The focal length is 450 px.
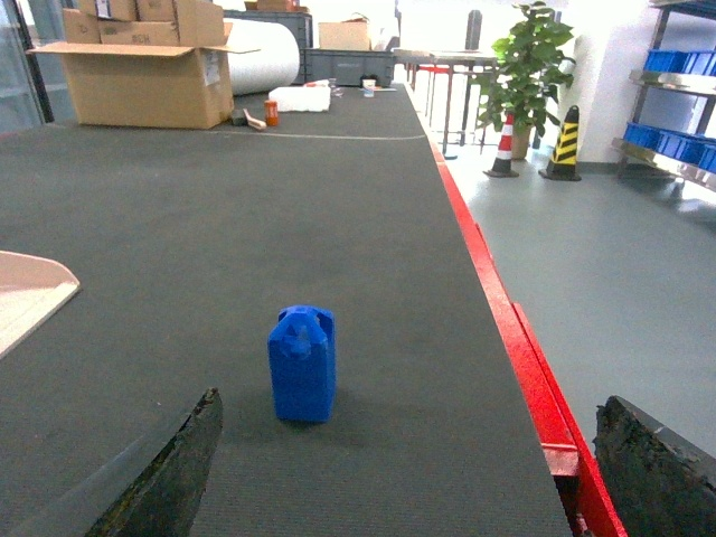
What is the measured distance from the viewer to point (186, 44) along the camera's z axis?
1.368 meters

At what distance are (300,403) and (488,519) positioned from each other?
159 millimetres

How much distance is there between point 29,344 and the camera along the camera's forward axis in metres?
0.456

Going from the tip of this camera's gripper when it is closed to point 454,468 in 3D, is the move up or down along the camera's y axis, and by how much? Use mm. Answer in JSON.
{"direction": "down", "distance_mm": 118}

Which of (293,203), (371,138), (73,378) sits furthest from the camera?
(371,138)

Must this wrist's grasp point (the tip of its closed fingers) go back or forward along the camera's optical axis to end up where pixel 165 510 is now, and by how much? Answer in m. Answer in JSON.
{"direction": "back", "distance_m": 0.025}

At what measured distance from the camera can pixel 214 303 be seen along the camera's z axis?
533 mm

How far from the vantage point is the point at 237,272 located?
0.607 m

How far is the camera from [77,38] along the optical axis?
1.398 meters

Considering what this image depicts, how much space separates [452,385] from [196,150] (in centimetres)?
107.6

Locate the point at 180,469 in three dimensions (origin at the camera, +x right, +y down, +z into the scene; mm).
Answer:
(-33, 34, 79)

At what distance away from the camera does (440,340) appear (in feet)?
1.561

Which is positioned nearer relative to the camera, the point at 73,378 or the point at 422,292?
the point at 73,378

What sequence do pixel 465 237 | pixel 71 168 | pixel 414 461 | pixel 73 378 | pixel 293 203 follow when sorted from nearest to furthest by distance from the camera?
pixel 414 461 < pixel 73 378 < pixel 465 237 < pixel 293 203 < pixel 71 168

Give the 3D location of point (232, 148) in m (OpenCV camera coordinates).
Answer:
(-0.375, -0.362, 1.249)

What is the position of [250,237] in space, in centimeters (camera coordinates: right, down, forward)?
(-18.7, -6.4, 71.8)

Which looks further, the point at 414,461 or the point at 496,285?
the point at 496,285

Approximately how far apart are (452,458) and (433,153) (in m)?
1.037

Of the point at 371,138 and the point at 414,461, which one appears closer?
the point at 414,461

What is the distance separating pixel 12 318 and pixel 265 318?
0.912 feet

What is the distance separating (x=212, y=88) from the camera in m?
1.482

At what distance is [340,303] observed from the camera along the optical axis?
54.2 cm

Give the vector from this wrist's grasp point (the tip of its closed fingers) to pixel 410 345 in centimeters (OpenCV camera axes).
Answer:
(3.7, 4.8, 36.7)

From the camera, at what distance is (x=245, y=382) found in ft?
1.348

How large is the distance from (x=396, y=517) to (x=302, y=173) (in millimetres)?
872

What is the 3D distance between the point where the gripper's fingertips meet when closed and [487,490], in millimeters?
259

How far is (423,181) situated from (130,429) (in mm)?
808
